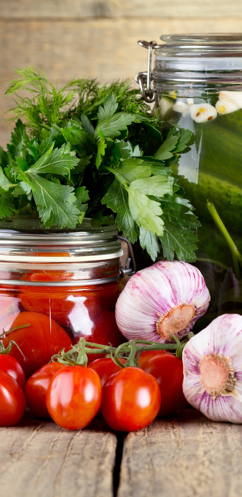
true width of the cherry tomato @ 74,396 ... 1.2in.
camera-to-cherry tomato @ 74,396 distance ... 14.9in.
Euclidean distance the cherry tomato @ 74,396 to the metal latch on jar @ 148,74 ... 10.0in.
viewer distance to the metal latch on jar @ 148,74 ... 20.5in.
